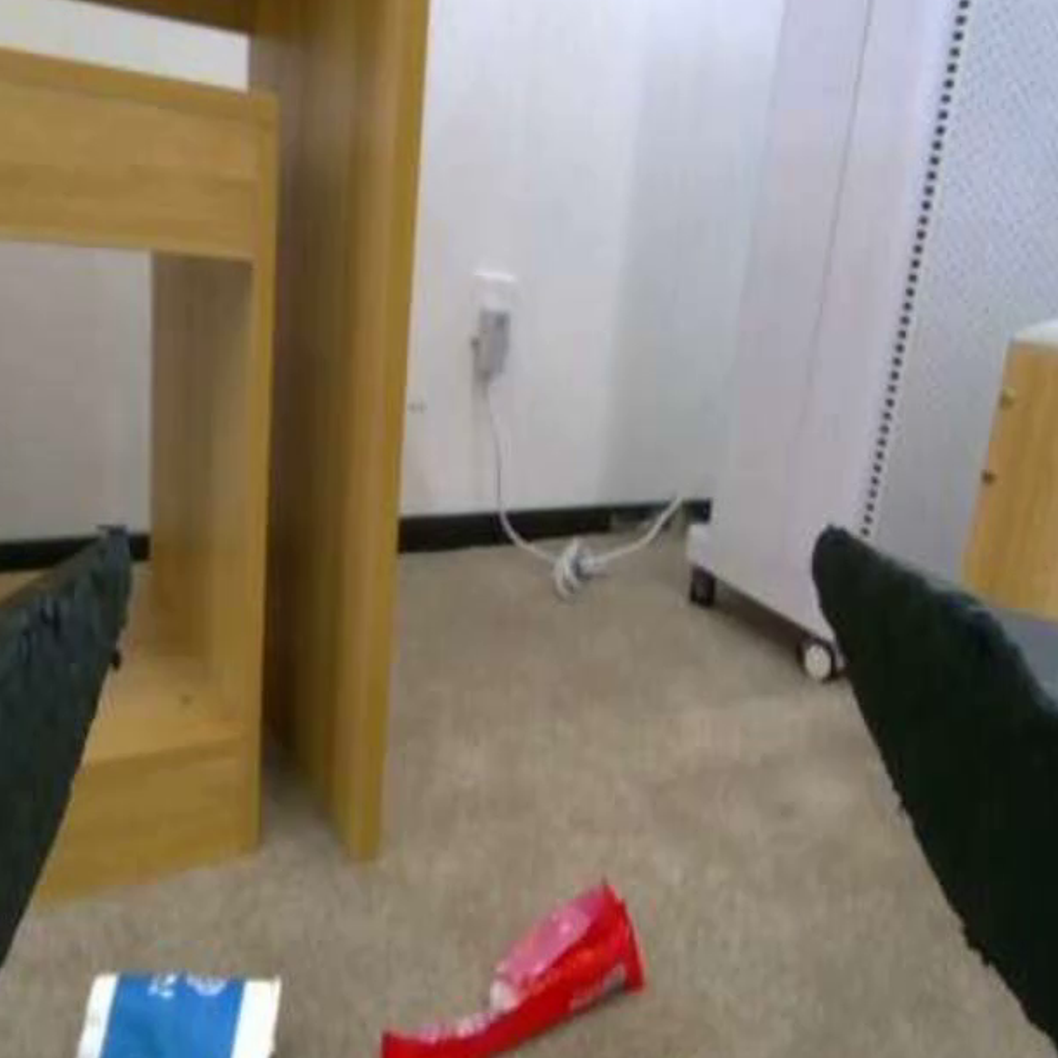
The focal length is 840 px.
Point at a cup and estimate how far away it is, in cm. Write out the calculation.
Location: (174, 1046)
Edges: (77, 1045), (274, 1045)
Size in the image = 274 - 77 = 197 px
True size ≈ 12.8 cm
Depth = focal length · true size / size in the image = 840 · 12.8 / 197 = 54.6 cm
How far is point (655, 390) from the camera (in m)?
1.72
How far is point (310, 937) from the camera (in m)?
0.73
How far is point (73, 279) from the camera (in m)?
1.18
